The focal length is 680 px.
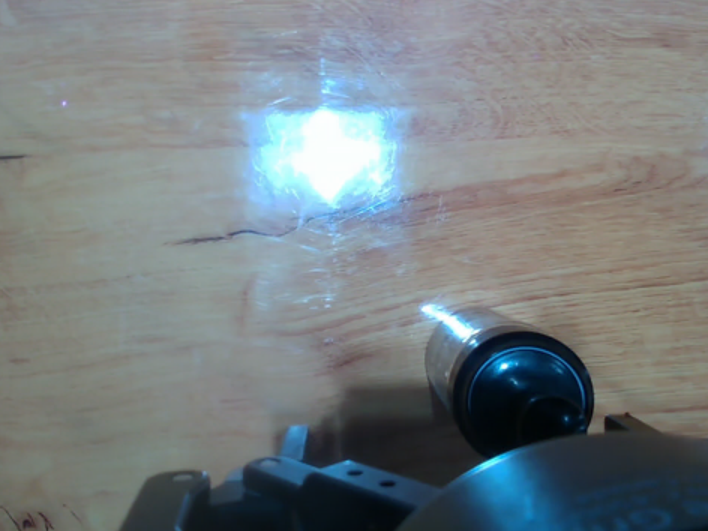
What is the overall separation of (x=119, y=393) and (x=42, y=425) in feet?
0.170

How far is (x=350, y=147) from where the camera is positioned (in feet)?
1.392

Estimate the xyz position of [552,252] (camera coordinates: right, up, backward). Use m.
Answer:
(0.124, 0.008, -0.428)

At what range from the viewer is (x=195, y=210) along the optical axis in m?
0.423

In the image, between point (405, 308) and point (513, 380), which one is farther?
point (405, 308)

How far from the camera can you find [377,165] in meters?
0.425

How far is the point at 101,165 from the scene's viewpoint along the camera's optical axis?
42.0 cm

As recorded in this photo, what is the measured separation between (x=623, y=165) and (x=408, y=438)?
217mm

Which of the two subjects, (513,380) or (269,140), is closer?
(513,380)

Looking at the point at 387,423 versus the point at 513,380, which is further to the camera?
the point at 387,423

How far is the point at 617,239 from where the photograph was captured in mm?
429

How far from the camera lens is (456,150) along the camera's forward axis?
1.398 feet

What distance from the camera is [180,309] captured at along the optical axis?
1.389 ft

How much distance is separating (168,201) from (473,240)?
192 millimetres

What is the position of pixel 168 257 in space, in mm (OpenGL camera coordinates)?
(-116, 5, -423)

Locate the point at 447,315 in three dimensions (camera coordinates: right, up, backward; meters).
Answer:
(0.059, -0.032, -0.428)

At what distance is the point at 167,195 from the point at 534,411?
26.1 cm

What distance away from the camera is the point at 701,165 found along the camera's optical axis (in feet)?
1.408

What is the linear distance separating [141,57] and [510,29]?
9.04 inches

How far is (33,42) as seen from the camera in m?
0.418

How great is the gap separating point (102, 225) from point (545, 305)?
282mm
